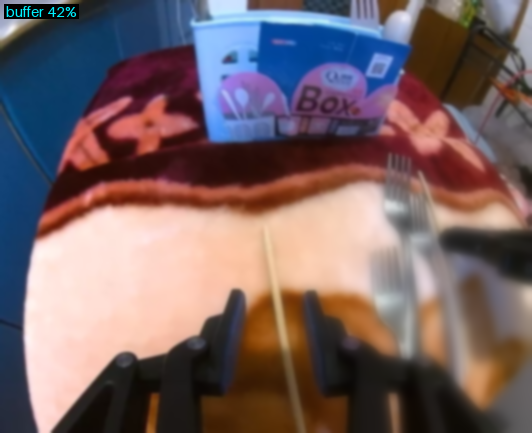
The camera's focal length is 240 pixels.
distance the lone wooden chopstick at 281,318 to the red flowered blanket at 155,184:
138 millimeters
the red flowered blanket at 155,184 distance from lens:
180 millimeters
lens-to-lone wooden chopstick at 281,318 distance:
131 millimeters
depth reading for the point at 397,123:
279 millimeters
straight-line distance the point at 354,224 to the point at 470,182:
189 millimeters
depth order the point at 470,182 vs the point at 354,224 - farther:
the point at 470,182
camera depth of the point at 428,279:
147 millimeters
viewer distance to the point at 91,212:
166 millimeters
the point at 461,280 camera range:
146 millimeters
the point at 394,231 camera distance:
168 millimeters
